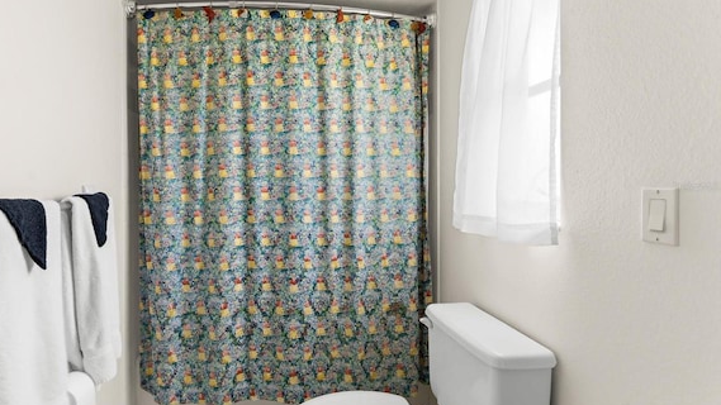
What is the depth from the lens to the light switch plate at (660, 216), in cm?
93.2
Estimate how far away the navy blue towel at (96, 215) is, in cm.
137.9
